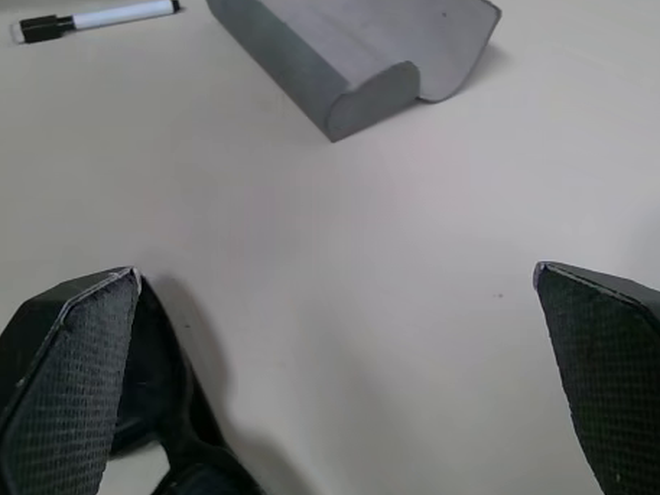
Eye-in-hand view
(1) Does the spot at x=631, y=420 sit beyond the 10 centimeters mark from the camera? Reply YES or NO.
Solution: NO
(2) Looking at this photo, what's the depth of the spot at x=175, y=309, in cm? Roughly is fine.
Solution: Somewhere near 23 centimeters.
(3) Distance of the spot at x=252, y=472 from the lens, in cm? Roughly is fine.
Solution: The depth is 19 centimeters.
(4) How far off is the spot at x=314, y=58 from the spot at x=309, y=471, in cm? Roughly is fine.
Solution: About 21 centimeters apart.
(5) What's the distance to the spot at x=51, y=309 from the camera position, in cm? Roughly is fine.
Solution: That's 7 centimeters.
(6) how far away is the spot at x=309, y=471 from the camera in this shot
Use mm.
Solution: I'd say 194 millimeters.
